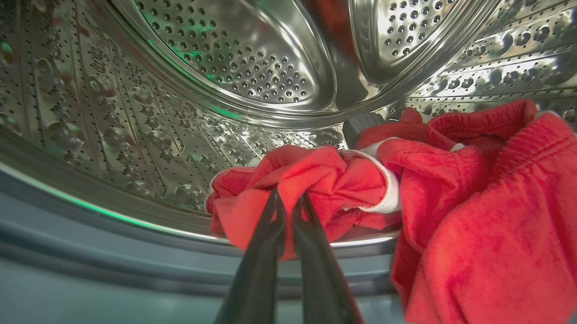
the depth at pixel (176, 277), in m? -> 0.128 m.
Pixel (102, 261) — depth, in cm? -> 11.0 cm.
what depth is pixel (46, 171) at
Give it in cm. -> 11.4 cm.
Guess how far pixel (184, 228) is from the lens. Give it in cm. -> 15.0 cm.
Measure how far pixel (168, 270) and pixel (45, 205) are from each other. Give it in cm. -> 7.1 cm.
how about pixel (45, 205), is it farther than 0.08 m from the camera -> Yes.
